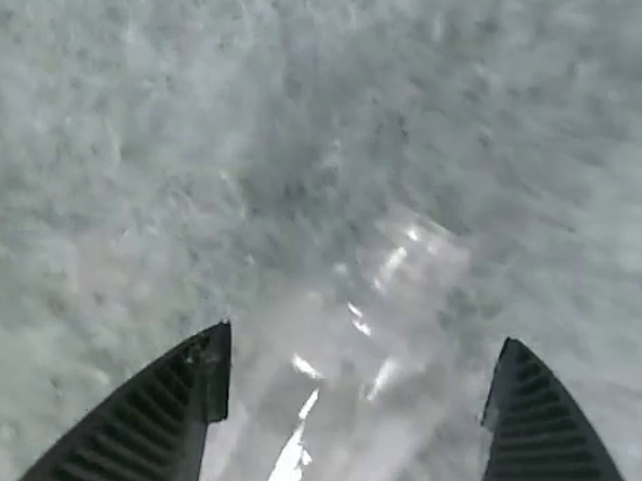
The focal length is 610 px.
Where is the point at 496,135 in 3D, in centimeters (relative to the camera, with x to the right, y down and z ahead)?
(3.9, -2.3, 13.9)

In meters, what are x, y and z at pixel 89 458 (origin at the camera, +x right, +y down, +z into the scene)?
(-0.034, 0.032, 0.089)

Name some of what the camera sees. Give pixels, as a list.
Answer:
- clear capless bottle [343, 397]

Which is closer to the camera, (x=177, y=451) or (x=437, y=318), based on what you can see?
(x=177, y=451)

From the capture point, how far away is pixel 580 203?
0.475 feet

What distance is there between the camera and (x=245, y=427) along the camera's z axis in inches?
6.22

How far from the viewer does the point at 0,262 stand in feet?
0.46

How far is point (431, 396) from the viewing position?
0.16 m

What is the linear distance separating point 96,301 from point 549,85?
0.12 metres

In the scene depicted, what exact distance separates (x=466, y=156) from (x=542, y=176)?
18mm

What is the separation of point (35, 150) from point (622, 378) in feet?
0.50

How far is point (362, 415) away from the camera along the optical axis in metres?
0.16

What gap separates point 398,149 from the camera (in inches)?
5.45

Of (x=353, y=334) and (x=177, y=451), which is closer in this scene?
(x=177, y=451)

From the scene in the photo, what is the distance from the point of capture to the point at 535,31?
13.3 cm

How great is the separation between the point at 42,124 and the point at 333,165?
2.55 inches

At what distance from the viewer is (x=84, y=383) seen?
151 mm
